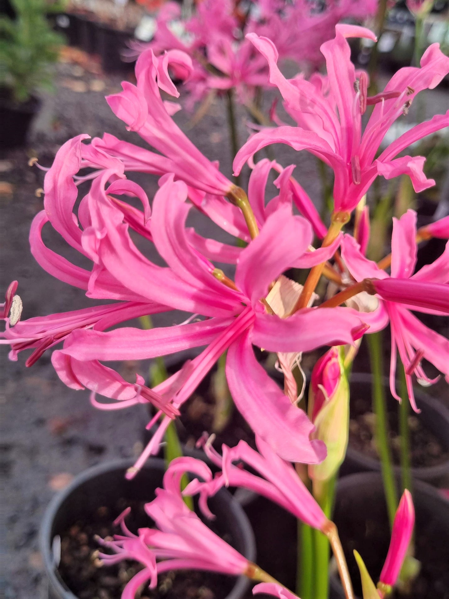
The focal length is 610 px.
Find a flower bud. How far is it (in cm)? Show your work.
Pixel: (330, 411)
Opposite edges: (327, 479), (332, 347)
Apparent size = sqrt((332 - 327)**2 + (479 - 347)**2) = 132 px
Physical size ~ 3.4 cm
Depth = focal length * physical size / apparent size = 610 * 3.4 / 132 = 15.7 cm
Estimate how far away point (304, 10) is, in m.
0.355
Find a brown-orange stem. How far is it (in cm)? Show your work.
Pixel: (320, 268)
Opposite edges: (293, 312), (343, 212)
Apparent size = sqrt((343 - 293)**2 + (312 - 212)**2) = 112 px
Physical size ~ 2.8 cm
Depth = focal length * physical size / apparent size = 610 * 2.8 / 112 = 15.2 cm
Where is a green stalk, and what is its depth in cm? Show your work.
Pixel: (382, 423)
Opposite edges: (373, 333), (391, 525)
Apparent size = sqrt((391 - 373)**2 + (525 - 333)**2) = 193 px
Physical size ~ 7.8 cm
Depth = focal length * physical size / apparent size = 610 * 7.8 / 193 = 24.7 cm
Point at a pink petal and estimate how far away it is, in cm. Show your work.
Pixel: (142, 341)
Opposite edges: (64, 349), (233, 320)
Apparent size = sqrt((233 - 64)**2 + (349 - 320)**2) = 171 px
Physical size ~ 3.9 cm
Depth = focal length * physical size / apparent size = 610 * 3.9 / 171 = 13.9 cm
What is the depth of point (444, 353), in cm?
15.4
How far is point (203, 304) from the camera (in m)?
0.142
